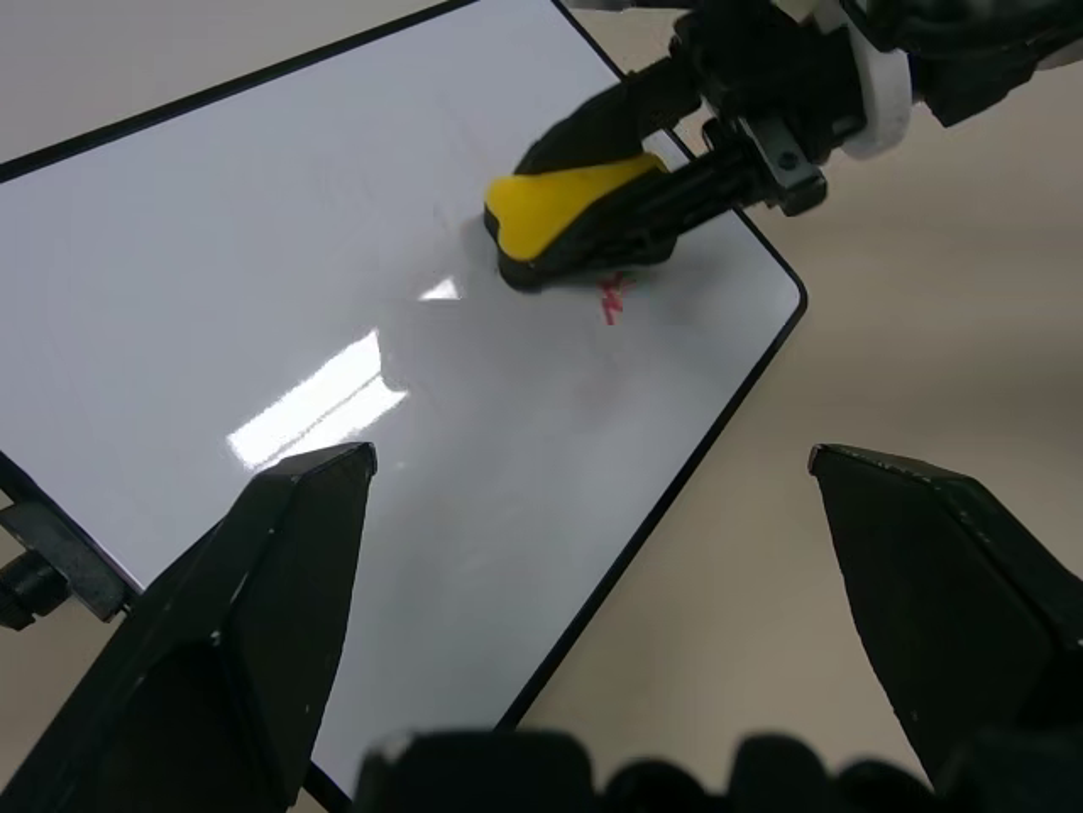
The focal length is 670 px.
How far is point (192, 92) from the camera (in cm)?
22.0
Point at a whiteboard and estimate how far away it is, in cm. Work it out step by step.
Location: (254, 280)
Opposite edges: (170, 117), (612, 566)
Size in pixels = √((612 − 170)² + (566 − 117)²) = 630 px
True size ≈ 19.1 cm
Depth = focal length × true size / size in pixels = 670 × 19.1 / 630 = 20.3 cm
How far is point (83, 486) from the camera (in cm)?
15.3
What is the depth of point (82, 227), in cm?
17.4
